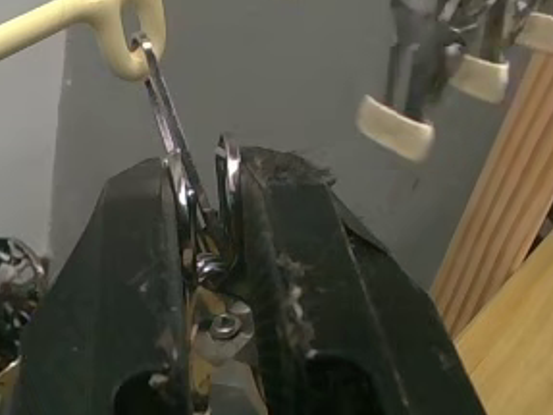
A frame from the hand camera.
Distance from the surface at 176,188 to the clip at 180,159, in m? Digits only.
0.008
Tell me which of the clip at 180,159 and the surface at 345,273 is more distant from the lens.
clip at 180,159
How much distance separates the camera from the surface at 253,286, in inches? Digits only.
3.1
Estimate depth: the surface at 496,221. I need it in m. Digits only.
0.514
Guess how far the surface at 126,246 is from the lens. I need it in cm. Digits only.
8.1
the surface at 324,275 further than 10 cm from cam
nope
